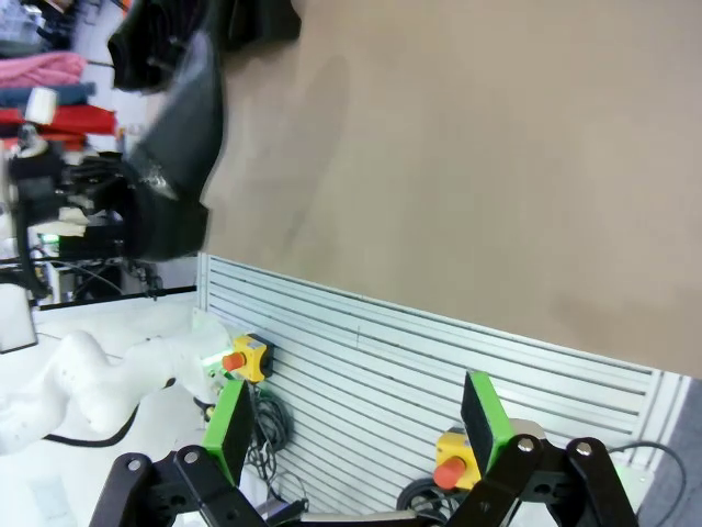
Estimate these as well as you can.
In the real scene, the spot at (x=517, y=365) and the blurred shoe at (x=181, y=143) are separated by 20.1 inches, point to point.
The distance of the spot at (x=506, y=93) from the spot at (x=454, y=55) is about 3.1 inches.
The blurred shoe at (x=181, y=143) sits 14.7 inches from the camera.
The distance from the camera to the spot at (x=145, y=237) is 15.5 inches.
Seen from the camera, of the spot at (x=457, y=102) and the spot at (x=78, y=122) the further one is the spot at (x=78, y=122).
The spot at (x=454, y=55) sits 15.4 inches from the camera.
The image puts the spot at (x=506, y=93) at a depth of 14.3 inches.
